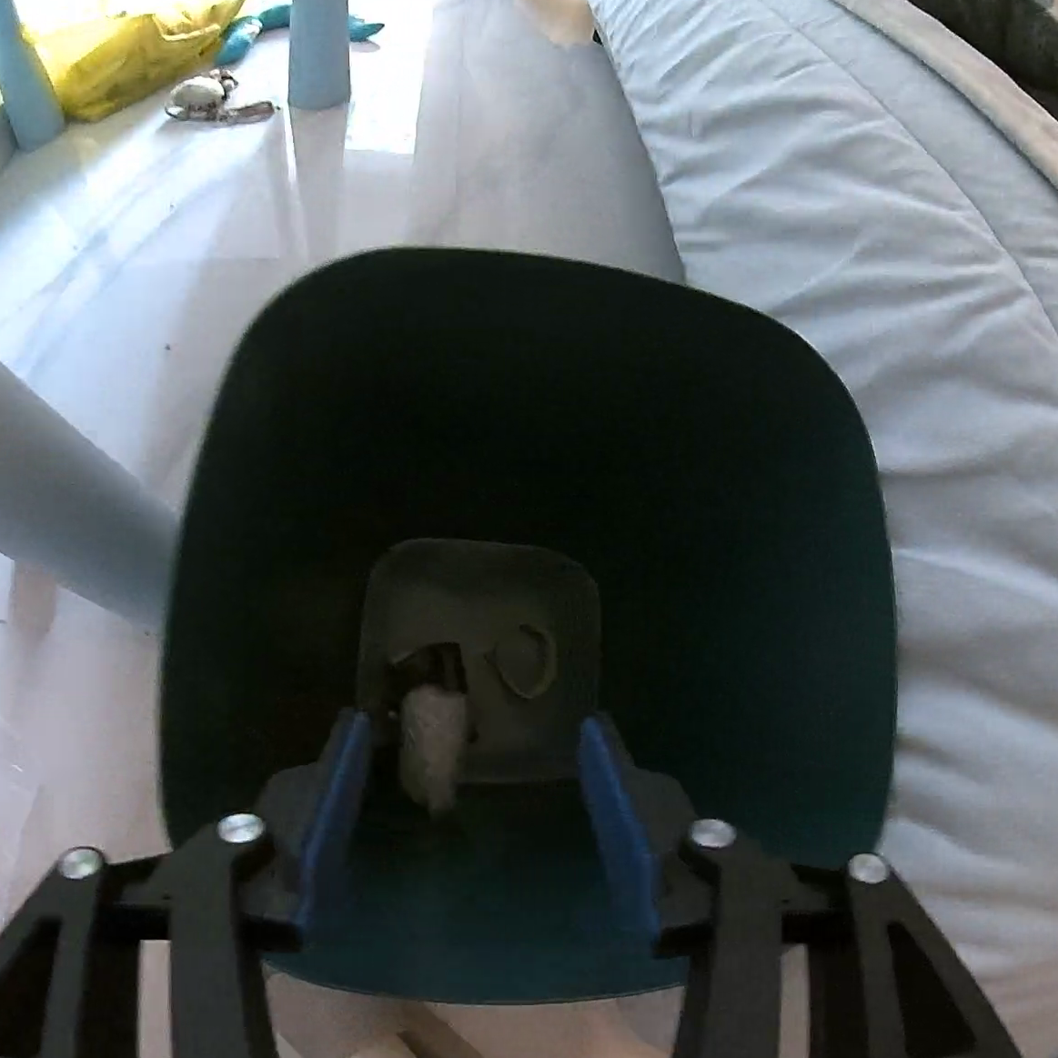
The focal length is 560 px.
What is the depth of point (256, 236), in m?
0.456
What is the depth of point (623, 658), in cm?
36.9
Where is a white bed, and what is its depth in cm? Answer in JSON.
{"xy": [931, 433], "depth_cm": 14.2}
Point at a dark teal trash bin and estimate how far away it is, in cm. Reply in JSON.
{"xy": [795, 488], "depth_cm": 19.7}
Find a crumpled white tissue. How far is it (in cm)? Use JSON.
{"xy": [427, 747], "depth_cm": 33.9}
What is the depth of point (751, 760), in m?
0.211
